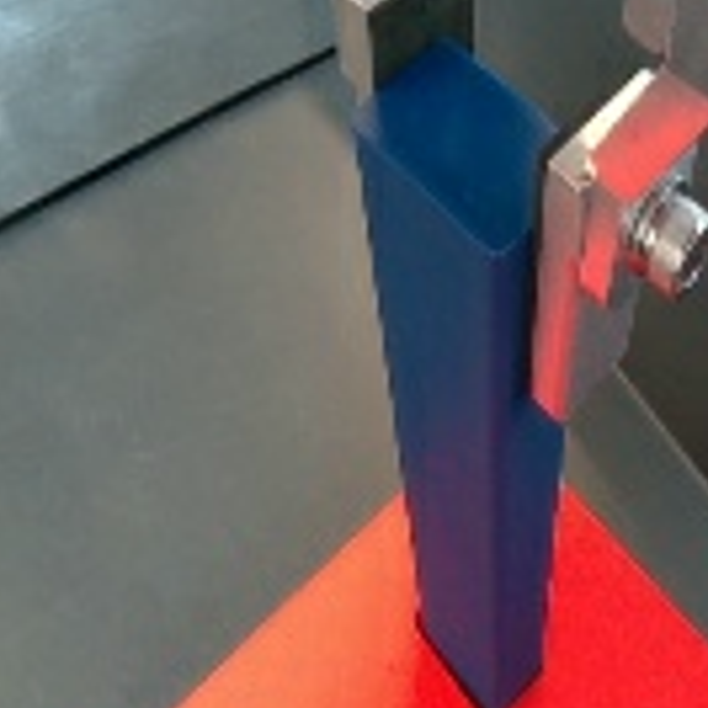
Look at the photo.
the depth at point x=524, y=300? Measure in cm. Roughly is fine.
13 centimetres
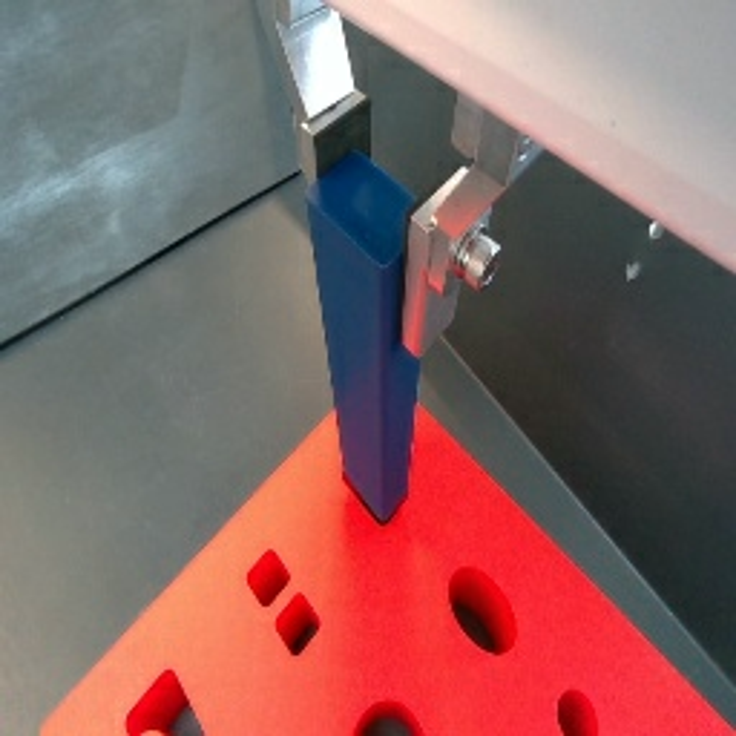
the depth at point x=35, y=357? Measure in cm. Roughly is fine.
38 centimetres
